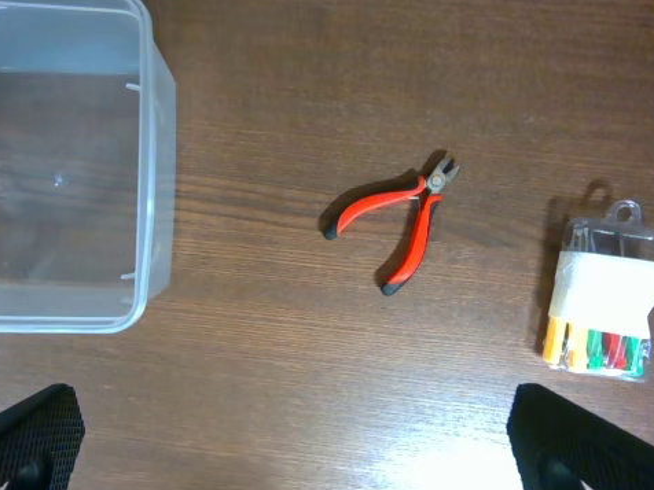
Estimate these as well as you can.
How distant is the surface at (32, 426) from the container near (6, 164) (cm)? 32.4 centimeters.
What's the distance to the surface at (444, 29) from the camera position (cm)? 34.4 centimeters.
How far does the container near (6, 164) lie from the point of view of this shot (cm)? 31.8 centimeters.
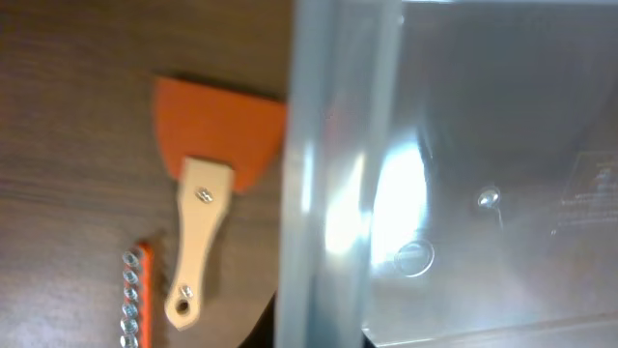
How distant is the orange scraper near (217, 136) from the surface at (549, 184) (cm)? 28.0 centimeters.
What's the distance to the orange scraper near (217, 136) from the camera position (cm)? 23.2 centimeters.
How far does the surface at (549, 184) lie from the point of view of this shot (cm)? 26.8 centimeters.
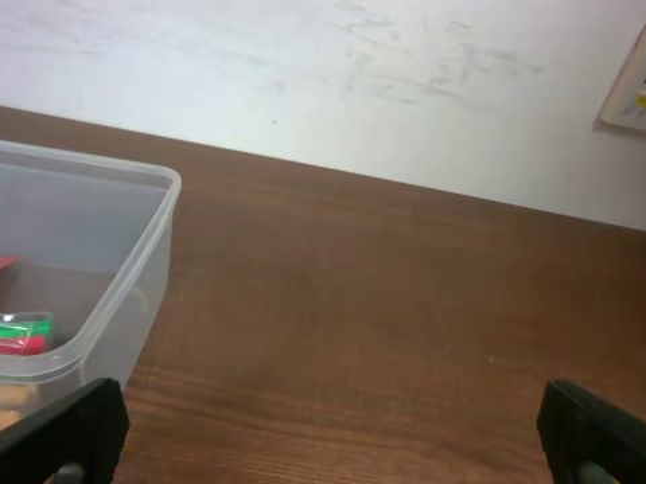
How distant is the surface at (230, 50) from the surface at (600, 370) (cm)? 54.3 centimeters.
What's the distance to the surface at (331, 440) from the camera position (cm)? 27.3 centimeters.
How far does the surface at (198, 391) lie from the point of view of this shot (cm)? 28.5 centimeters.
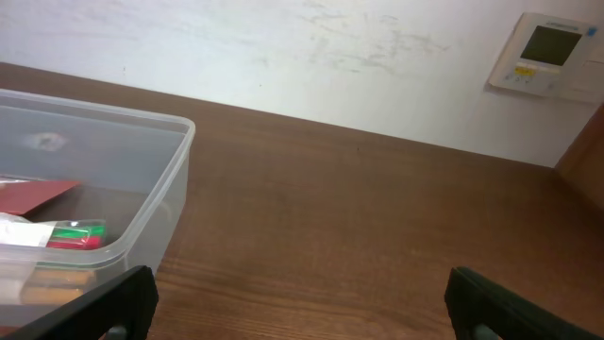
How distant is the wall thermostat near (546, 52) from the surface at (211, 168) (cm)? 58.6 centimeters.
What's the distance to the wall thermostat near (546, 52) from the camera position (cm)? 51.7 centimeters.
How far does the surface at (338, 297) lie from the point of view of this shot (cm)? 29.0 centimeters.
